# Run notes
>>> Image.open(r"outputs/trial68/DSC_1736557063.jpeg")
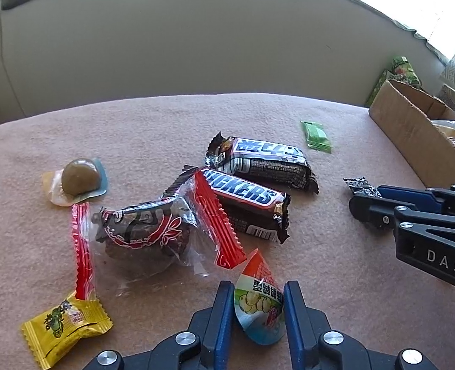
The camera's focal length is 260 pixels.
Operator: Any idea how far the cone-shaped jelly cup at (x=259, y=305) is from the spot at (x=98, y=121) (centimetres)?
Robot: It's about 19.8cm.
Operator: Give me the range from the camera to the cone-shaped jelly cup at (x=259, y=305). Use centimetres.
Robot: 10.1cm, roughly.
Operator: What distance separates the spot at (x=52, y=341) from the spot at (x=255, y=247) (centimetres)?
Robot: ~12.0cm
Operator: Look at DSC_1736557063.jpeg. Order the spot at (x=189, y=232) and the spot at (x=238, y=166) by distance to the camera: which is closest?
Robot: That's the spot at (x=189, y=232).
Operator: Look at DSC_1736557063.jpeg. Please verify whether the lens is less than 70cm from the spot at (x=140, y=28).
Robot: Yes.
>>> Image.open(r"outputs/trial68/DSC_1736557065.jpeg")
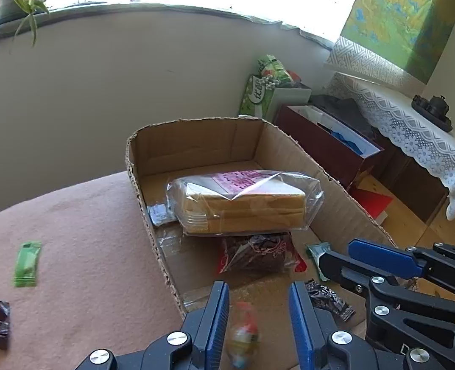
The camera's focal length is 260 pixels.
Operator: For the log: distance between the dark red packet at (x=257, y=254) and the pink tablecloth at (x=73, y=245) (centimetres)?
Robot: Close to 16.7cm.
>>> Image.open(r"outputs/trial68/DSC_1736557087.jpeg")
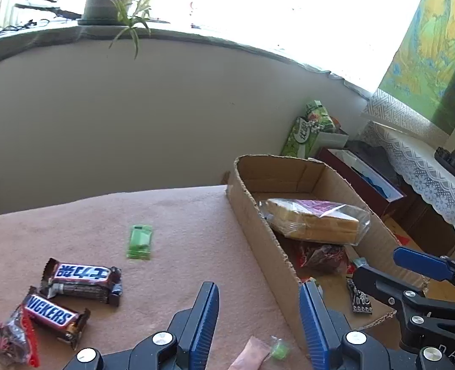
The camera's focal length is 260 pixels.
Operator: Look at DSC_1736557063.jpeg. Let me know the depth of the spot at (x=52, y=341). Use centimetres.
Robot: The camera is 8.3cm from the spot at (x=52, y=341).
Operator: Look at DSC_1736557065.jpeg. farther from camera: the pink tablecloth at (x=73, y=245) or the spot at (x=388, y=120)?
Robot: The spot at (x=388, y=120) sits farther back.
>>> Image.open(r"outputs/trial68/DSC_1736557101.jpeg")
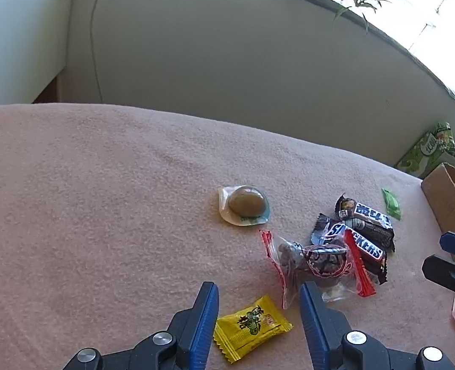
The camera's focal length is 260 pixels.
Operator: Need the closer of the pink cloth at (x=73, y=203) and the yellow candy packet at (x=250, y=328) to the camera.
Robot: The yellow candy packet, by the look of it.
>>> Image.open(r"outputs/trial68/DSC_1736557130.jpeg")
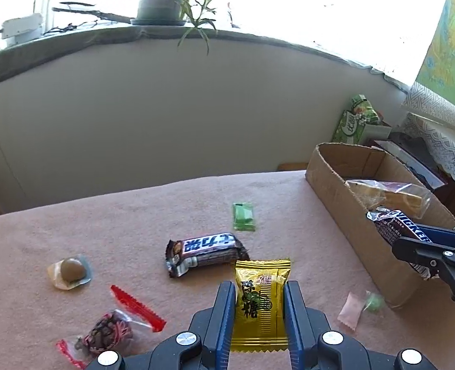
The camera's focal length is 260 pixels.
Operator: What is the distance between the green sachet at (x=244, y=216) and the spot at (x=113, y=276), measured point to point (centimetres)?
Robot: Estimated: 16.3cm.
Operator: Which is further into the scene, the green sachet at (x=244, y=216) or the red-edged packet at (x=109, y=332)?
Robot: The green sachet, I'd say.
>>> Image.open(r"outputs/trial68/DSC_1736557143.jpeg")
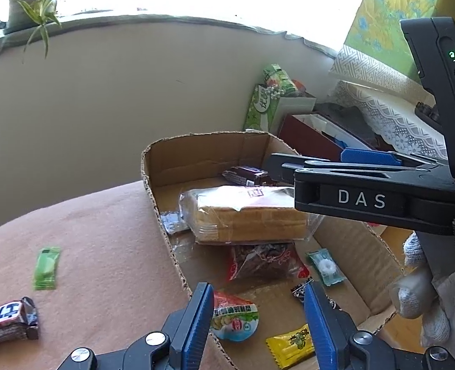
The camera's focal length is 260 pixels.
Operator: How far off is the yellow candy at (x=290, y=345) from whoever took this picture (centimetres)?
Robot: 17.3cm from the camera.
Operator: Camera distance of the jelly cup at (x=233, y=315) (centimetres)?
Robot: It's 17.4cm away.
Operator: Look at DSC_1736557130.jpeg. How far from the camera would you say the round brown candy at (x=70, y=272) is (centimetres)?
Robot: I'd estimate 20.6cm.
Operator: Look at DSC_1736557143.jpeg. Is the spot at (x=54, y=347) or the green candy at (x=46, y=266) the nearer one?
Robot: It looks like the spot at (x=54, y=347) is nearer.
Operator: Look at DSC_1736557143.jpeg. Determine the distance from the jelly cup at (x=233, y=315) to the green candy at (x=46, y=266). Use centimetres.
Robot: Close to 18.1cm.
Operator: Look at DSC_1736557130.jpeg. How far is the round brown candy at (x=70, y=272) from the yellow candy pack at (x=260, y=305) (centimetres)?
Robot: roughly 19.5cm
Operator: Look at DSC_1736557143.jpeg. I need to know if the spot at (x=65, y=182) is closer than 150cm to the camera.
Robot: Yes.
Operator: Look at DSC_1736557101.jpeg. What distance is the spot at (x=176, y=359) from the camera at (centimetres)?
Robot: Depth: 6.5cm.
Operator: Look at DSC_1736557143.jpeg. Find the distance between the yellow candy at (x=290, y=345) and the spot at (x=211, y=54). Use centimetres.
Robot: The distance is about 70.2cm.
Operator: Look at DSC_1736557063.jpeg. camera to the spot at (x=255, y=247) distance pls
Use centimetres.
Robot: Close to 14.5cm.
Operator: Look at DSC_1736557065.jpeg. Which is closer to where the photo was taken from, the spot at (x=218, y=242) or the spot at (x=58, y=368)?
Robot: The nearer one is the spot at (x=58, y=368).
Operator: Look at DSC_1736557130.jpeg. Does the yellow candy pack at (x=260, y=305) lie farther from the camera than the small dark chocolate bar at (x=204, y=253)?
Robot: No.
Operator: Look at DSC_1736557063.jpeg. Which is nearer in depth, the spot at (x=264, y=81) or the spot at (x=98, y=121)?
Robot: The spot at (x=98, y=121).
